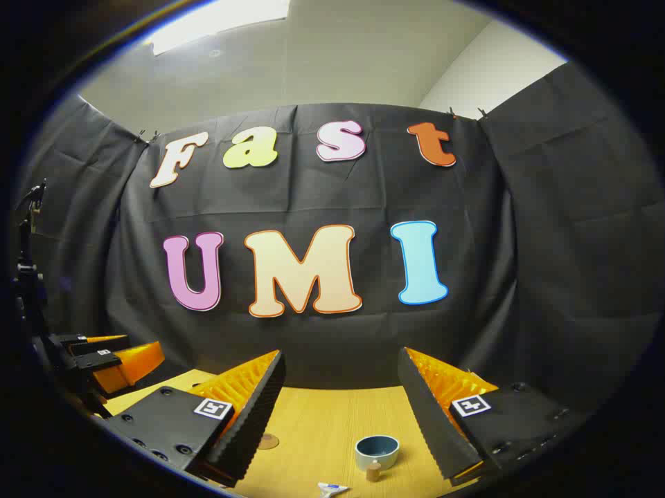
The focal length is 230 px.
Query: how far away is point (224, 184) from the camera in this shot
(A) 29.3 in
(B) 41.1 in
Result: A
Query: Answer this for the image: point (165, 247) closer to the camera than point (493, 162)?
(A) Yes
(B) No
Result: A
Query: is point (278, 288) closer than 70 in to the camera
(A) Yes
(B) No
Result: A
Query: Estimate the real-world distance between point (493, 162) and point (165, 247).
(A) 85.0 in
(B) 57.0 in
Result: B
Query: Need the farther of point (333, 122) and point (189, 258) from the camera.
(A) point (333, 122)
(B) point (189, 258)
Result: A
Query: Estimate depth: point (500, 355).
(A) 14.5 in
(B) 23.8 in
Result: B
